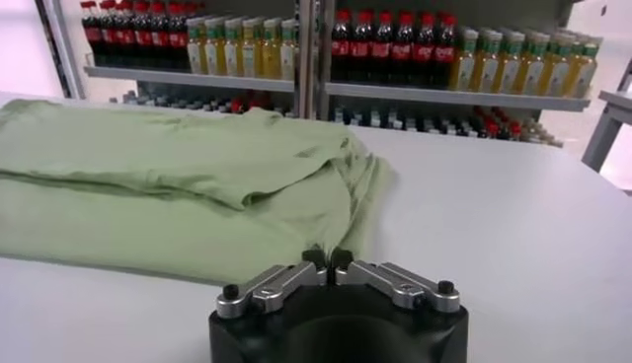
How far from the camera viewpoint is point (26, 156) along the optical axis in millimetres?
369

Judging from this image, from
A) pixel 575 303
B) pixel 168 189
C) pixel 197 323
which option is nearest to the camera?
pixel 197 323

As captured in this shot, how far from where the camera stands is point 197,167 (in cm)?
34.6

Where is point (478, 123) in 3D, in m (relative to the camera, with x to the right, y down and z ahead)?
(0.618, -0.240, 1.270)

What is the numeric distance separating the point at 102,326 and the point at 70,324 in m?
0.018

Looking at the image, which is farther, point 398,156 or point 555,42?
point 555,42

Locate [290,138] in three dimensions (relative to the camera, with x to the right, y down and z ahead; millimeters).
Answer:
(-40, -64, 452)

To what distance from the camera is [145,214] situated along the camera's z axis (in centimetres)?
28.2

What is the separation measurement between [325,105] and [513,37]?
0.645m

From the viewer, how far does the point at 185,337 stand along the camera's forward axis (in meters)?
0.177

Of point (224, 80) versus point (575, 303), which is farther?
point (224, 80)

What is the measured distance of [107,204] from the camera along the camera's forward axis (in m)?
0.293

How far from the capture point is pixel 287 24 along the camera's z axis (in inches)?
45.11

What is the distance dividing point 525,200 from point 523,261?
0.107 meters

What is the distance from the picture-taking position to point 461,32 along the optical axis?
1.104m

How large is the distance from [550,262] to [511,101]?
103.4cm

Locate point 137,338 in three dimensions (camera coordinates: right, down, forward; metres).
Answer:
(-0.098, 0.083, 0.175)

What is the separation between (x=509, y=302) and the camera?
208mm

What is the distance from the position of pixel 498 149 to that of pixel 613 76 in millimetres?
1342

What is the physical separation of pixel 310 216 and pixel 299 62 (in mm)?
910

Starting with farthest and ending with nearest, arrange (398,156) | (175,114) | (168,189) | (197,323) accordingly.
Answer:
(175,114) → (398,156) → (168,189) → (197,323)

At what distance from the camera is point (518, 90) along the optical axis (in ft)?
3.642

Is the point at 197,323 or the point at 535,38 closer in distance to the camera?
the point at 197,323
